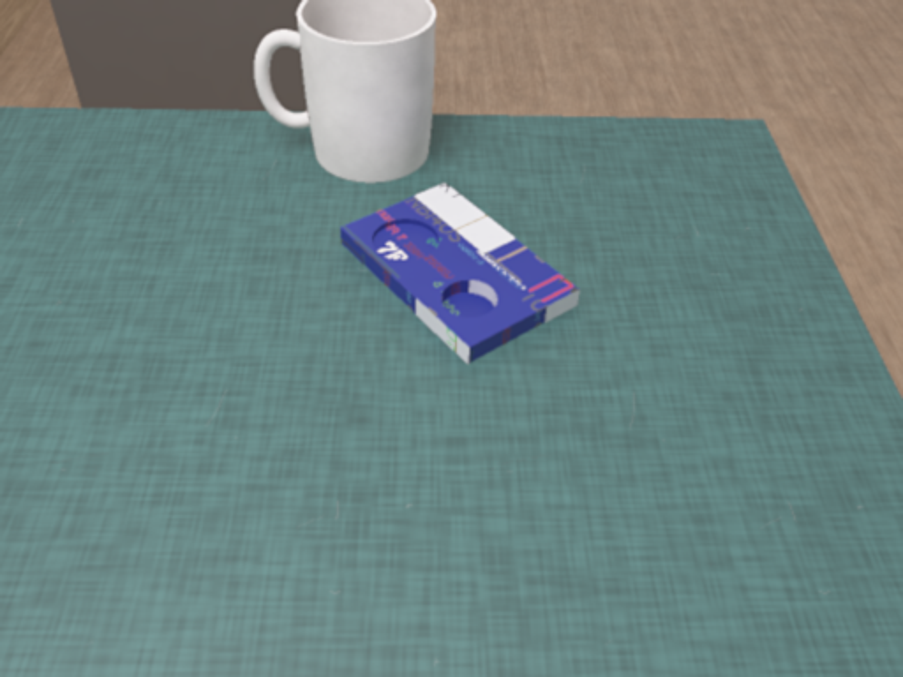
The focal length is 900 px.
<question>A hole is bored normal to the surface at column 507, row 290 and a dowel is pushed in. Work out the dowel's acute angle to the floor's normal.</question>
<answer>1°</answer>
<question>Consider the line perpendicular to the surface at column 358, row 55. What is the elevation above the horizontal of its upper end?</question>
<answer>0°</answer>
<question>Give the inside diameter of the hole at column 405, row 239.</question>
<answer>4.3 cm</answer>
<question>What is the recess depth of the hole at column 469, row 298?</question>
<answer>1.0 cm</answer>
